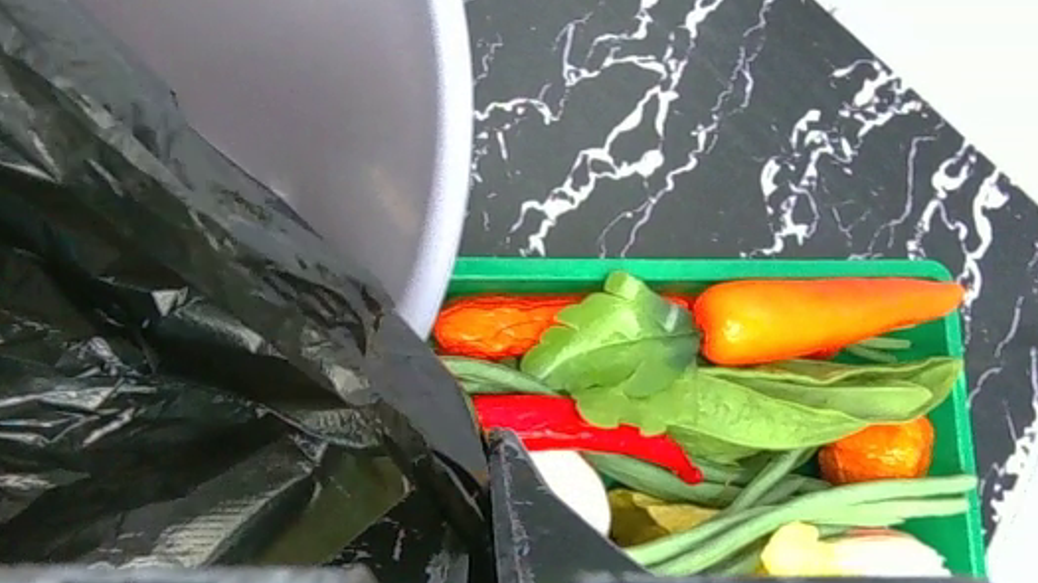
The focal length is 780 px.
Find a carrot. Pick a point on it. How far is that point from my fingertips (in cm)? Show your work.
Where the fingertips would meet: pixel (485, 449), depth ≈ 14.9 cm
Carrot: pixel (756, 321), depth ≈ 40.3 cm
Ahead = object depth - fingertip depth = 40.3 - 14.9 = 25.4 cm
Right of the fingertips ≈ 13.8 cm
Down from the fingertips ≈ -3.3 cm
Distance = √(ahead² + right² + down²) = √(25.4² + 13.8² + (-3.3)²) = 29.1 cm
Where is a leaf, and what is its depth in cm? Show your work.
Pixel: (625, 338)
Edge pixels: (566, 308), (664, 388)
Apparent size = √((664 - 566)² + (388 - 308)²) = 127 px
True size ≈ 6.3 cm
Depth = focal length × true size / apparent size = 780 × 6.3 / 127 = 38.7 cm
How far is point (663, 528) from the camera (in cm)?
40.9
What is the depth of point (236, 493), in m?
0.17
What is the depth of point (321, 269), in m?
0.13
